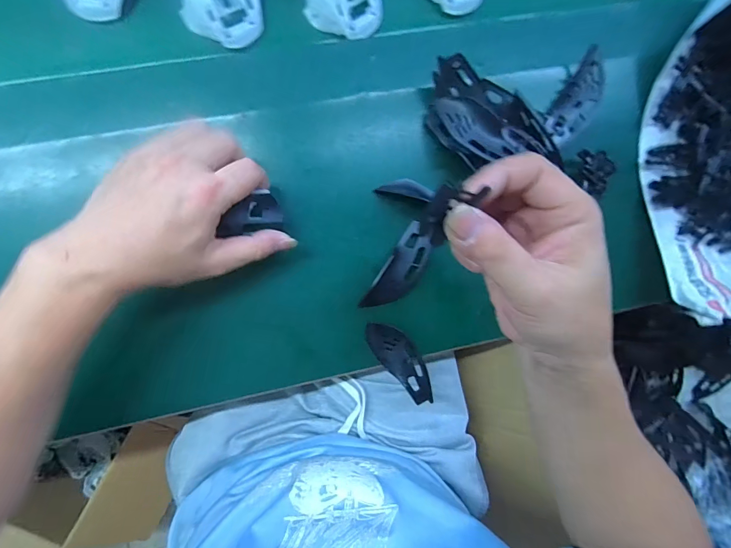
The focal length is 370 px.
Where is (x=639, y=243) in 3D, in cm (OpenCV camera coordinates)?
(28.4, -3.2, 38.9)

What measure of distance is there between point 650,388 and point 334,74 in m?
0.543

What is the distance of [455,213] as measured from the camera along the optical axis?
186 millimetres

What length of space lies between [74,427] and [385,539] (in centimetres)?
28.5

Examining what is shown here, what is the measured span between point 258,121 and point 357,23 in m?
0.124

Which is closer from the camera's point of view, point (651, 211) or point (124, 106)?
point (124, 106)

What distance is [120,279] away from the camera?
0.781ft

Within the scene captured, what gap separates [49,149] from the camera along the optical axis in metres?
0.309

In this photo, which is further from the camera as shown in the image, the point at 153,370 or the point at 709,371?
the point at 709,371

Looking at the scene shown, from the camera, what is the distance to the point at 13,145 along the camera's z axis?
11.94 inches

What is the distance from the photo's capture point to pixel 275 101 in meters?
0.333

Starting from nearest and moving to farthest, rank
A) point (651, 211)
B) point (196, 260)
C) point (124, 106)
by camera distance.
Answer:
1. point (196, 260)
2. point (124, 106)
3. point (651, 211)

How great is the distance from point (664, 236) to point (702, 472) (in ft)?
1.132

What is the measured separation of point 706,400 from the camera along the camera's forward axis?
0.527m

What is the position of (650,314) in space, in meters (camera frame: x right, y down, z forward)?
(0.373, 0.053, 0.490)

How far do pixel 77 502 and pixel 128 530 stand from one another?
8.23 inches

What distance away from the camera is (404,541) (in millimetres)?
311

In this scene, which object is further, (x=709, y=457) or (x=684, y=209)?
(x=709, y=457)

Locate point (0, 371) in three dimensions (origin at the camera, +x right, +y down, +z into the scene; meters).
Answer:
(-0.215, 0.058, 0.221)

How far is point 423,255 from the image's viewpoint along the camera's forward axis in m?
0.349

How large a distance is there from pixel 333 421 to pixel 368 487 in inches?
3.60

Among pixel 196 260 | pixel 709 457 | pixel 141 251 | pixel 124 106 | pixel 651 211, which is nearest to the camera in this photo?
pixel 141 251

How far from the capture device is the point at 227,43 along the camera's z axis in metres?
0.323
